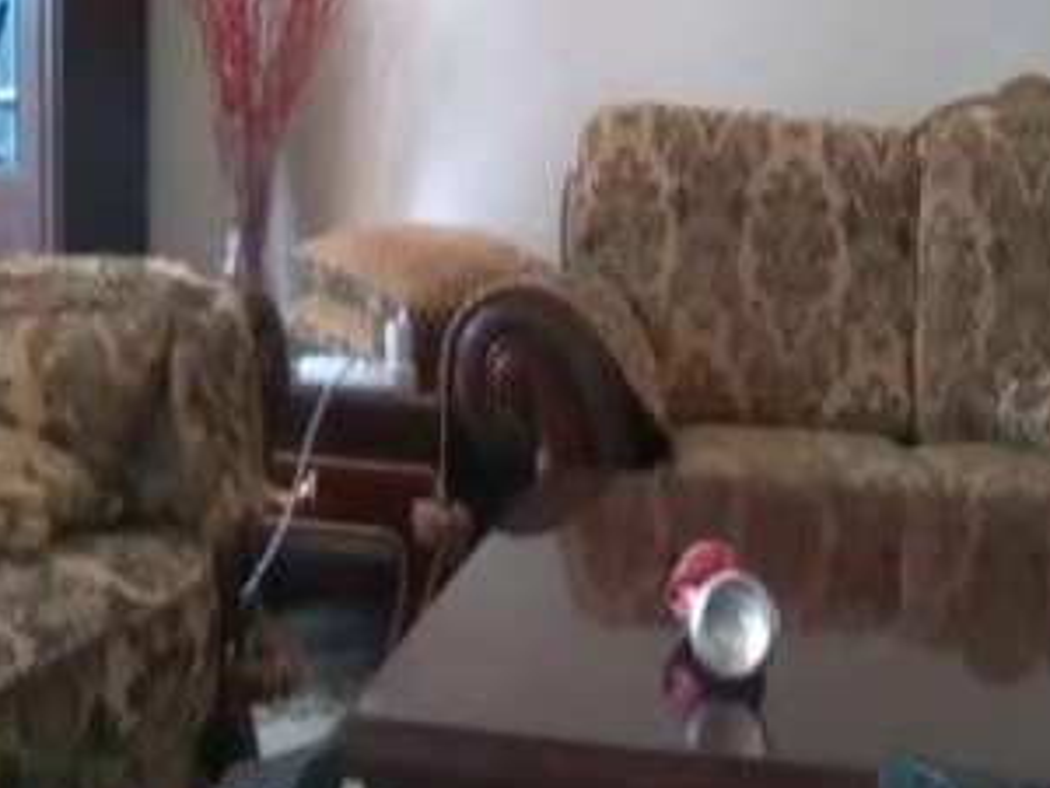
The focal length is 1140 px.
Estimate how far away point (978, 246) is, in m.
2.352
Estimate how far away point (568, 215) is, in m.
2.492
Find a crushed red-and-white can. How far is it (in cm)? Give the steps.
Pixel: (726, 611)
Edge pixels: (686, 628), (764, 589)
Size in the image = √((764 − 686)² + (628 − 589)²) = 87 px
Real size ≈ 5.5 cm
Distance from the camera = focal length × real size / size in the image = 1140 × 5.5 / 87 = 72.1 cm
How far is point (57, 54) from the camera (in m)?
2.522
